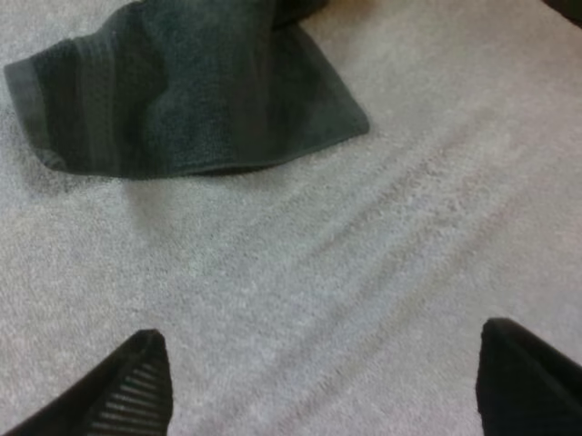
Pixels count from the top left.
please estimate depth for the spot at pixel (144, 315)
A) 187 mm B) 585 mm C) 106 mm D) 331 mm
D) 331 mm
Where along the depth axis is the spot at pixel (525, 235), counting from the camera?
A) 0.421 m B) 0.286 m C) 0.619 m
A) 0.421 m
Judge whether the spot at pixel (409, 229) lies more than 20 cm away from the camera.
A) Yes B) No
A) Yes
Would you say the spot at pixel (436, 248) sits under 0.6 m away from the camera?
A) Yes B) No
A) Yes
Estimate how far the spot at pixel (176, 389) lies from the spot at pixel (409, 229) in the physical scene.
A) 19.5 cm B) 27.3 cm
A) 19.5 cm
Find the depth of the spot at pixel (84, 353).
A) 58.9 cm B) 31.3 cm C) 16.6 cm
B) 31.3 cm
